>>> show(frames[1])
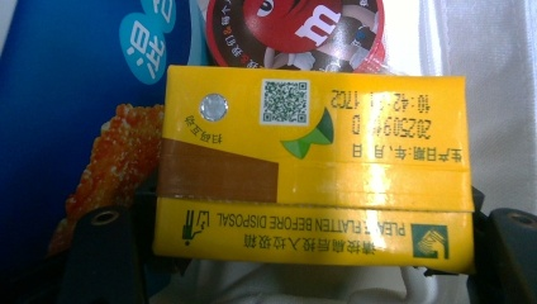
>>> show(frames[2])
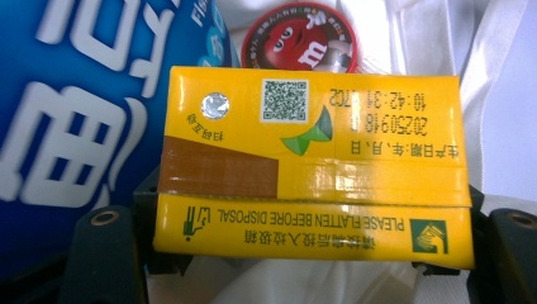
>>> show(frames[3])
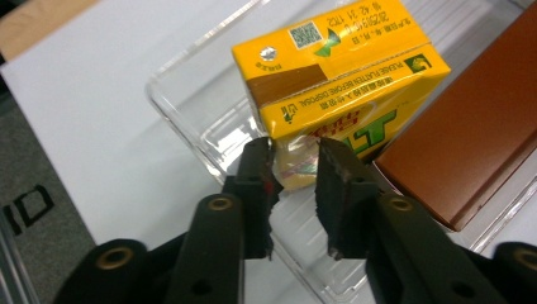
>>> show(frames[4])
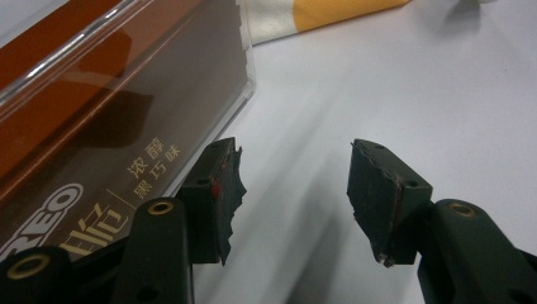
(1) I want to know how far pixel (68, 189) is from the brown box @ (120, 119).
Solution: 24 mm
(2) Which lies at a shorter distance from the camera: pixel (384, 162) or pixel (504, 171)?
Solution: Pixel (384, 162)
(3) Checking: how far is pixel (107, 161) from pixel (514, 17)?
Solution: 234 mm
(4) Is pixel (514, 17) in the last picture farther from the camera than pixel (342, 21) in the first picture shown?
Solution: Yes
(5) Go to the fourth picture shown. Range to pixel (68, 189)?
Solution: 75 mm
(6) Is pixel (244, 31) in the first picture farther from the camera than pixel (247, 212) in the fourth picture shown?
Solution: No
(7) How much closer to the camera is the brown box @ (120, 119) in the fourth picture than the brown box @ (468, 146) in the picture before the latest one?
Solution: 51 mm
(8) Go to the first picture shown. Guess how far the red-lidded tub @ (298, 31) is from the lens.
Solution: 92 mm
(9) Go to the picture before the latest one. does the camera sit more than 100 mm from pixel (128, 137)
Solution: Yes
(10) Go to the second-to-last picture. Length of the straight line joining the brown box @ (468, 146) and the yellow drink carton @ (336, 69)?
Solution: 79 mm
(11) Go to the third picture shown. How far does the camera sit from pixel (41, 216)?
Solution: 894 mm
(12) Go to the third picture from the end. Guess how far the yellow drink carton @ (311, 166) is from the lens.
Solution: 68 mm
